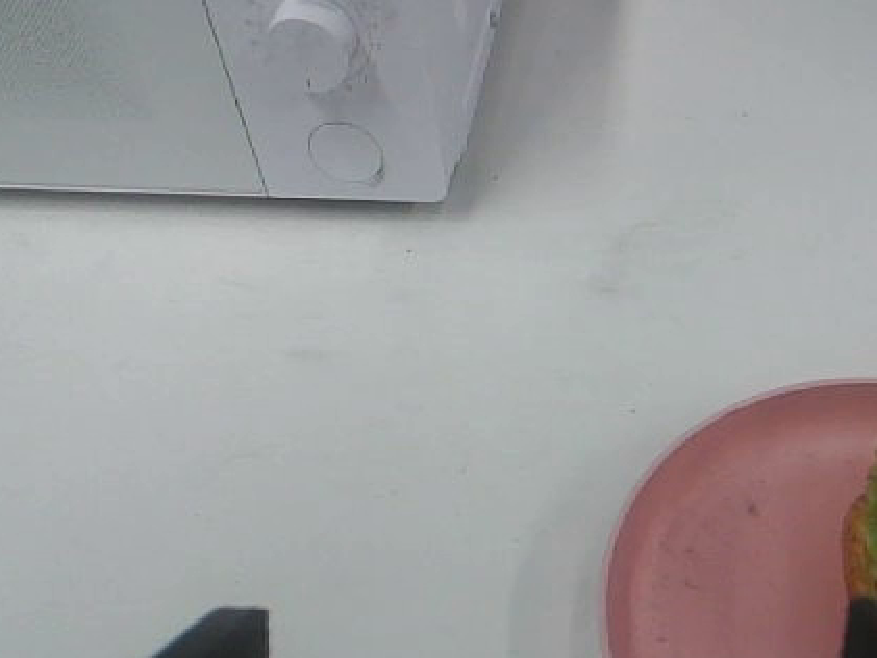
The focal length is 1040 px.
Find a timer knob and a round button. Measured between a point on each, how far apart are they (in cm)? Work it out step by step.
Timer knob: pixel (313, 34), depth ~ 44.0 cm
Round button: pixel (346, 153), depth ~ 50.6 cm
Difference in the image plane ~ 3.3 cm
Depth difference = 50.6 - 44.0 = 6.6 cm
Distance = sqrt(difference in the image plane**2 + depth difference**2) = sqrt(3.3**2 + 6.6**2) = 7.4 cm
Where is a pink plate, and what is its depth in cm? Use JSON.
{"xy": [725, 575], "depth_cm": 39.5}
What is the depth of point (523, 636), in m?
0.389
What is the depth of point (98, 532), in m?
0.428
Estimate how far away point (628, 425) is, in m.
0.450
